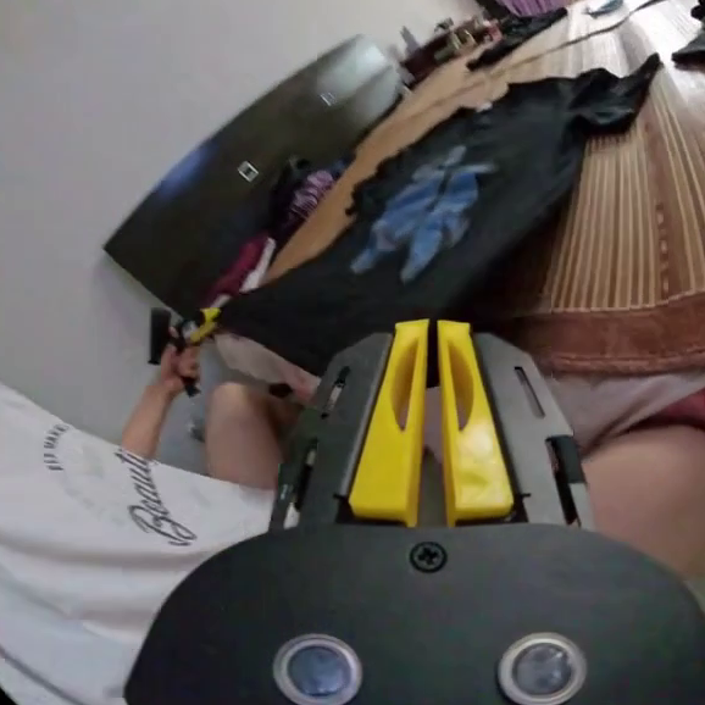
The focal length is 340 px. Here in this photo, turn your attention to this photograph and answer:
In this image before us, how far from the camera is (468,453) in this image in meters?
0.07

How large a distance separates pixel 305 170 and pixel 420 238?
113.2 centimetres

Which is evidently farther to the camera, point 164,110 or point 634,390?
point 164,110

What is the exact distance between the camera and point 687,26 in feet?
0.83

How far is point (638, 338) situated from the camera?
22.8 centimetres

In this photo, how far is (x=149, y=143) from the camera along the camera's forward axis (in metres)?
1.35

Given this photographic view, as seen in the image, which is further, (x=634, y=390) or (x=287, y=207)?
(x=287, y=207)

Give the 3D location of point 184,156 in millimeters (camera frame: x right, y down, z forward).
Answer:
(-878, -896, 1449)

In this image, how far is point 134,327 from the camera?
4.854ft

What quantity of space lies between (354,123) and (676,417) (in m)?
2.27

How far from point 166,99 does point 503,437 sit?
2052 millimetres

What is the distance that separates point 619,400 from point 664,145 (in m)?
0.35

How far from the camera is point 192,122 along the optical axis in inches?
56.48

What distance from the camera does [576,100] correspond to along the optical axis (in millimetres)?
466

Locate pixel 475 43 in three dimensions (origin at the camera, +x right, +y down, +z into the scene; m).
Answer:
(0.841, -2.359, 1.831)

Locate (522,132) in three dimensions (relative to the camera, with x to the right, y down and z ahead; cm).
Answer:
(34.6, -45.6, 56.2)

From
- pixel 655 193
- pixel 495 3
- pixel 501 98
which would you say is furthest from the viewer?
pixel 495 3

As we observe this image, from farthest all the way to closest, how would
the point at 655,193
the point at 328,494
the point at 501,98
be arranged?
1. the point at 501,98
2. the point at 655,193
3. the point at 328,494

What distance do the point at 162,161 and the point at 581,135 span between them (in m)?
1.74

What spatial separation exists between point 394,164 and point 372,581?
1.09m

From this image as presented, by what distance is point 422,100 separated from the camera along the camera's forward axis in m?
1.37

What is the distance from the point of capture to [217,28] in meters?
1.38
